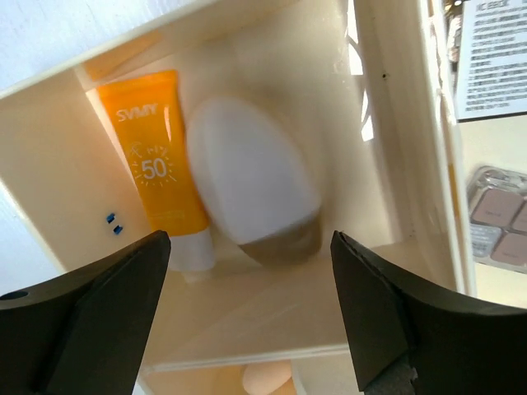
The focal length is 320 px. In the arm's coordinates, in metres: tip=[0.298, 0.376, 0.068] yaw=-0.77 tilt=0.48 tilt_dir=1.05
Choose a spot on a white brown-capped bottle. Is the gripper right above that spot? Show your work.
White brown-capped bottle: pixel (248, 185)
Spot straight below the gripper: (263, 196)
Error right in the picture ≈ -0.009 m
Error up in the picture ≈ 0.007 m
Picture right, in the arm's axes = (cos(yaw), sin(yaw)) = (cos(-0.77), sin(-0.77)) = (0.718, -0.696)
Picture up, in the arm's axes = (-sin(yaw), cos(yaw)) = (0.696, 0.718)
Move = error right × picture right + error up × picture up = -0.009 × (0.718, -0.696) + 0.007 × (0.696, 0.718) = (-0.002, 0.011) m
Goal = tip + move = (0.298, 0.376) + (-0.002, 0.011) = (0.296, 0.387) m
Length of the move = √((-0.002)² + 0.011²) = 0.011 m
Lined up (within 0.02 m)? 0.011 < 0.02, so yes
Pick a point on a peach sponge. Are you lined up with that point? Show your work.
Peach sponge: pixel (268, 379)
Spot straight below the gripper: (263, 196)
Error right in the picture ≈ 0.009 m
Error up in the picture ≈ -0.113 m
Picture right, in the arm's axes = (cos(yaw), sin(yaw)) = (cos(-0.77), sin(-0.77)) = (0.718, -0.696)
Picture up, in the arm's axes = (-sin(yaw), cos(yaw)) = (0.696, 0.718)
Move = error right × picture right + error up × picture up = 0.009 × (0.718, -0.696) + (-0.113) × (0.696, 0.718) = (-0.072, -0.087) m
Goal = tip + move = (0.298, 0.376) + (-0.072, -0.087) = (0.226, 0.289) m
Length of the move = √((-0.072)² + (-0.087)²) = 0.113 m
Lined up (within 0.02 m)? 0.113 ≥ 0.02, so no
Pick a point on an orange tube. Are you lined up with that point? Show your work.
Orange tube: pixel (156, 173)
Spot straight below the gripper: (263, 196)
Error right in the picture ≈ -0.058 m
Error up in the picture ≈ 0.017 m
Picture right, in the arm's axes = (cos(yaw), sin(yaw)) = (cos(-0.77), sin(-0.77)) = (0.718, -0.696)
Picture up, in the arm's axes = (-sin(yaw), cos(yaw)) = (0.696, 0.718)
Move = error right × picture right + error up × picture up = -0.058 × (0.718, -0.696) + 0.017 × (0.696, 0.718) = (-0.030, 0.053) m
Goal = tip + move = (0.298, 0.376) + (-0.030, 0.053) = (0.268, 0.429) m
Length of the move = √((-0.030)² + 0.053²) = 0.061 m
Lined up (within 0.02 m)? 0.061 ≥ 0.02, so no
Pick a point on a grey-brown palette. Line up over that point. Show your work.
Grey-brown palette: pixel (498, 222)
Spot straight below the gripper: (263, 196)
Error right in the picture ≈ 0.127 m
Error up in the picture ≈ -0.002 m
Picture right, in the arm's axes = (cos(yaw), sin(yaw)) = (cos(-0.77), sin(-0.77)) = (0.718, -0.696)
Picture up, in the arm's axes = (-sin(yaw), cos(yaw)) = (0.696, 0.718)
Move = error right × picture right + error up × picture up = 0.127 × (0.718, -0.696) + (-0.002) × (0.696, 0.718) = (0.090, -0.090) m
Goal = tip + move = (0.298, 0.376) + (0.090, -0.090) = (0.388, 0.286) m
Length of the move = √(0.090² + (-0.090)²) = 0.127 m
Lined up already (within 0.02 m)? 0.127 ≥ 0.02, so no
